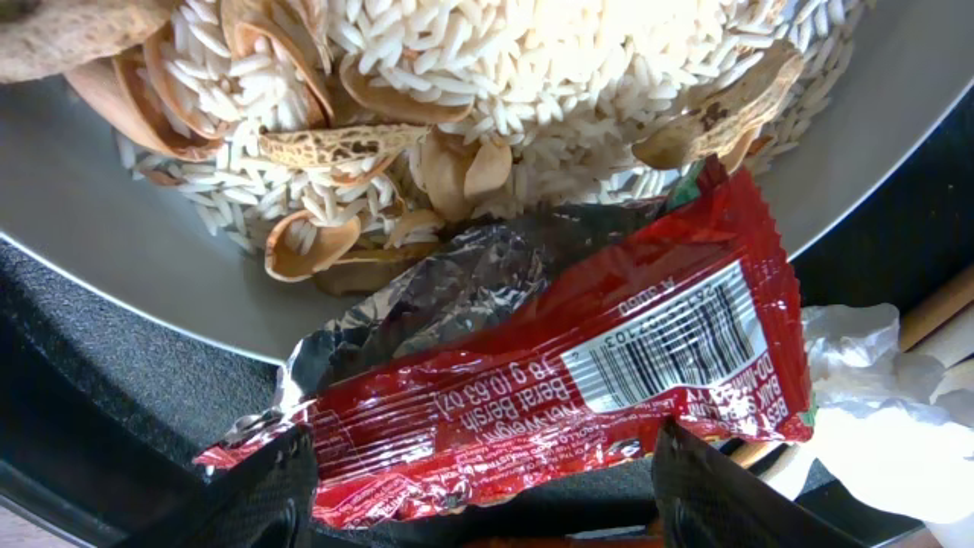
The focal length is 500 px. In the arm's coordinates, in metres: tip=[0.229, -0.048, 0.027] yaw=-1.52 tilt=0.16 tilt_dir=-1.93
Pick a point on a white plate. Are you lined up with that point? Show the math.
White plate: at (116, 233)
Going straight down, the gripper lands at: (483, 449)
Error right in the image ~ -0.063 m
Error up in the image ~ 0.039 m
Image right, in the arm's axes = (cos(yaw), sin(yaw)) = (cos(-1.52), sin(-1.52)) = (0.051, -0.999)
Image up, in the arm's axes = (-sin(yaw), cos(yaw)) = (0.999, 0.051)
Move = error right * image right + error up * image up = -0.063 * (0.051, -0.999) + 0.039 * (0.999, 0.051) = (0.036, 0.065) m
New position = tip + move = (0.229, -0.048) + (0.036, 0.065) = (0.265, 0.017) m
Distance to move = sqrt(0.036**2 + 0.065**2) = 0.074 m
Lined up (within 0.02 m)? 0.074 >= 0.02, so no
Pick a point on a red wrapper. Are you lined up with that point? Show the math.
Red wrapper: at (658, 335)
Going straight down, the gripper lands at: (483, 449)
Error right in the image ~ 0.026 m
Error up in the image ~ 0.031 m
Image right, in the arm's axes = (cos(yaw), sin(yaw)) = (cos(-1.52), sin(-1.52)) = (0.051, -0.999)
Image up, in the arm's axes = (-sin(yaw), cos(yaw)) = (0.999, 0.051)
Move = error right * image right + error up * image up = 0.026 * (0.051, -0.999) + 0.031 * (0.999, 0.051) = (0.032, -0.024) m
New position = tip + move = (0.229, -0.048) + (0.032, -0.024) = (0.261, -0.072) m
Distance to move = sqrt(0.032**2 + (-0.024)**2) = 0.040 m
Lined up (within 0.02 m)? 0.040 >= 0.02, so no
